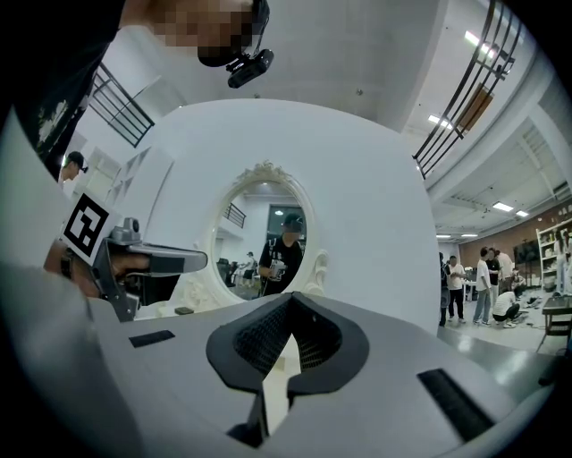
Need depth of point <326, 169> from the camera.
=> ~610 millimetres
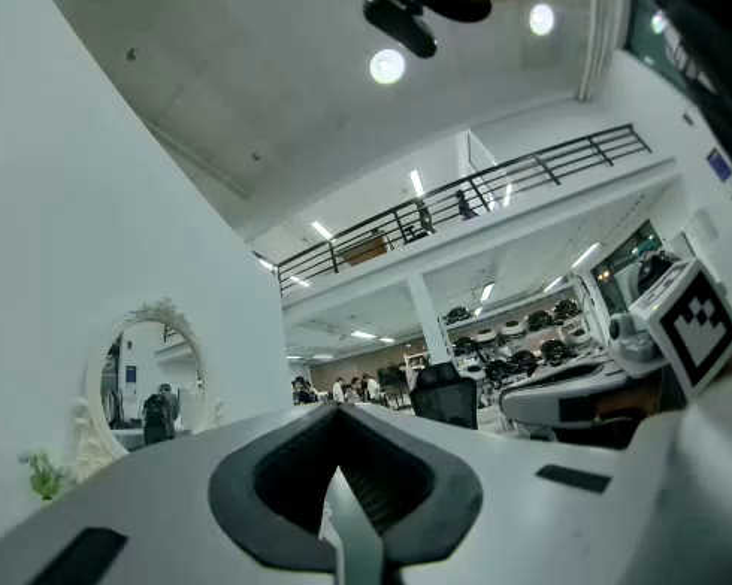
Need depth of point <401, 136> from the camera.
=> ~4010 millimetres
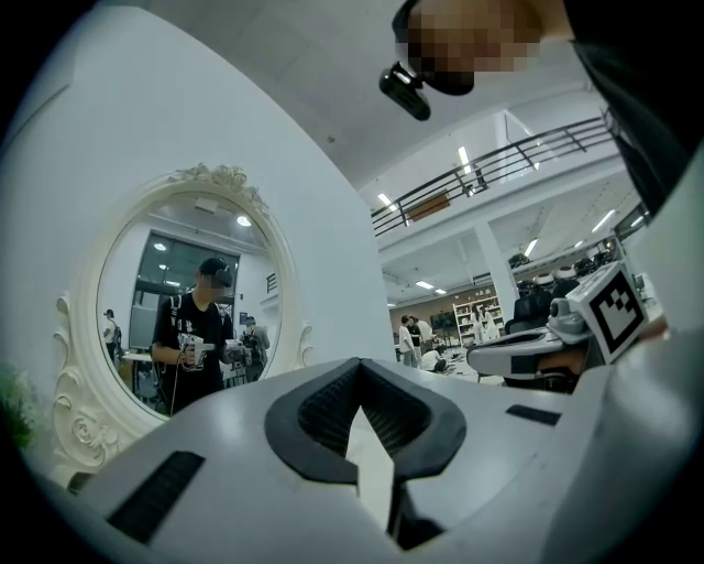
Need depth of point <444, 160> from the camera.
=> ~3452 millimetres
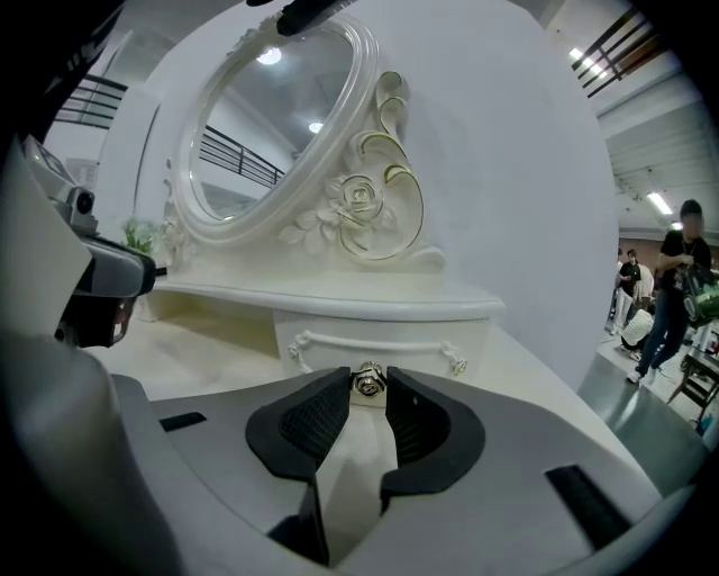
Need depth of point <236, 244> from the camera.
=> ~245 millimetres
